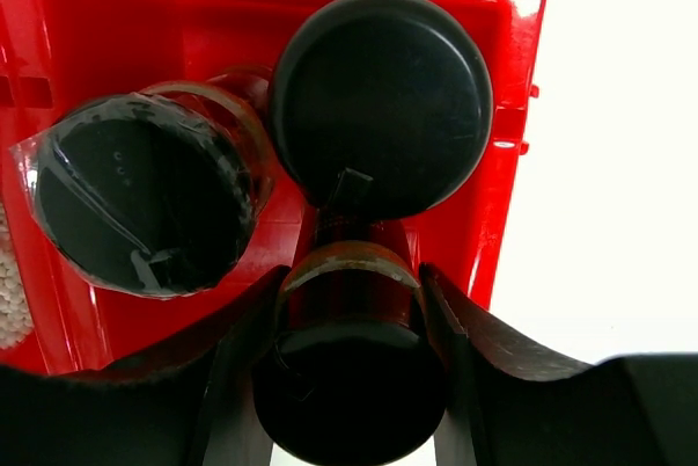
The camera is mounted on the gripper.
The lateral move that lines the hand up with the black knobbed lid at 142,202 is 37 mm left.
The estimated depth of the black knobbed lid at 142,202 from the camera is 84 mm.
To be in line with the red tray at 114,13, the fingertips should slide 59 mm left.
